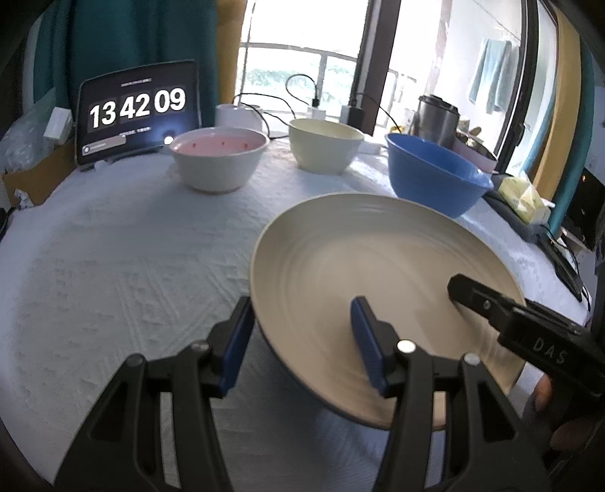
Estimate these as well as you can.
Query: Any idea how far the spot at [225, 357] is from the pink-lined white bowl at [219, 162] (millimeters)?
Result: 188
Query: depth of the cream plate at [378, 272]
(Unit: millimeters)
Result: 162
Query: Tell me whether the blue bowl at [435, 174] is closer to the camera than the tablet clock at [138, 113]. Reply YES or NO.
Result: YES
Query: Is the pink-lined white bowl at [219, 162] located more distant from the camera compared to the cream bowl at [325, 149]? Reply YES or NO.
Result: NO
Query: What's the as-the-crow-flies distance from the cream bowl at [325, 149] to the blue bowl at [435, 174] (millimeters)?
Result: 147
